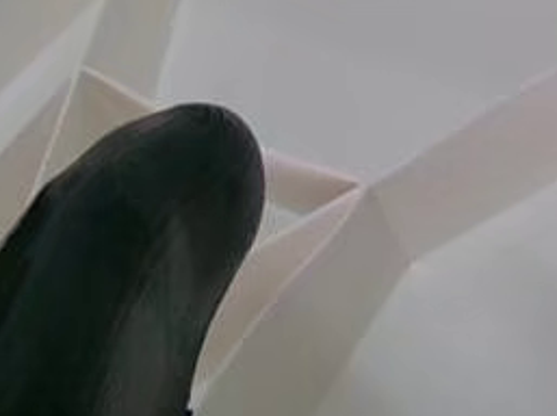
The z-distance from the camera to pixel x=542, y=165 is 18.2 centimetres.
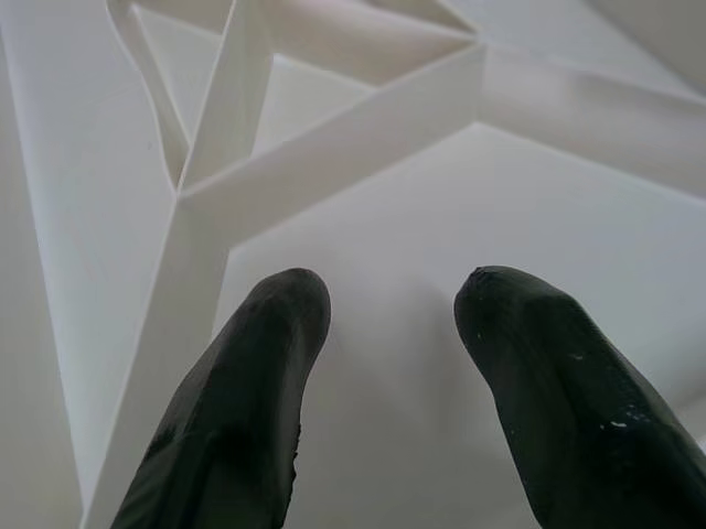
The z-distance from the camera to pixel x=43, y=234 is 15.7 centimetres.
